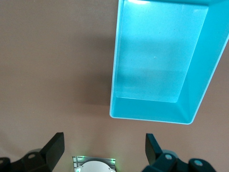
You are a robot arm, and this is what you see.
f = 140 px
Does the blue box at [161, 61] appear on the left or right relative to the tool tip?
Right.

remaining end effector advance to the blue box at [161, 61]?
268 millimetres.

